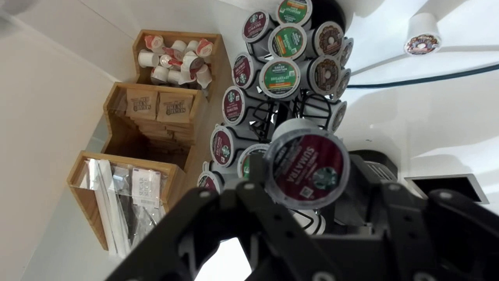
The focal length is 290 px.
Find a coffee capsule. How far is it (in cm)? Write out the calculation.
Pixel: (308, 169)
Edges: (305, 128), (309, 209)
Size in pixels = sqrt((309 - 305)^2 + (209 - 128)^2) = 81 px
Actual size ≈ 4.7 cm
Depth = focal length * actual size / size in pixels = 290 * 4.7 / 81 = 16.8 cm
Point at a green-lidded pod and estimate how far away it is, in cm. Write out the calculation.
Pixel: (279, 78)
Edges: (259, 76), (300, 80)
Size in pixels = sqrt((300 - 259)^2 + (80 - 76)^2) = 41 px
Actual size ≈ 5.0 cm
Depth = focal length * actual size / size in pixels = 290 * 5.0 / 41 = 35.4 cm
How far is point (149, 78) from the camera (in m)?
0.600
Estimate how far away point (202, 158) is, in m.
0.511
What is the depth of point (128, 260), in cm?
8.2
